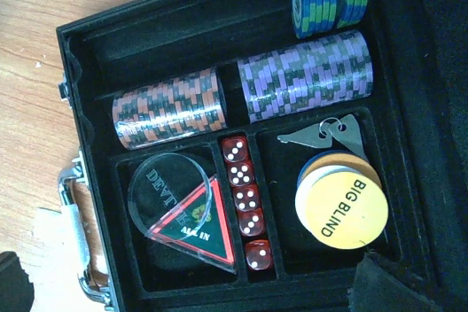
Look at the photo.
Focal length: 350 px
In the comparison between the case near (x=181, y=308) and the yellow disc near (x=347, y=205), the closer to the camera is the yellow disc.
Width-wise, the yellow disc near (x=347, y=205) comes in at five centimetres.
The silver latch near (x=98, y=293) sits twenty-six centimetres from the camera.
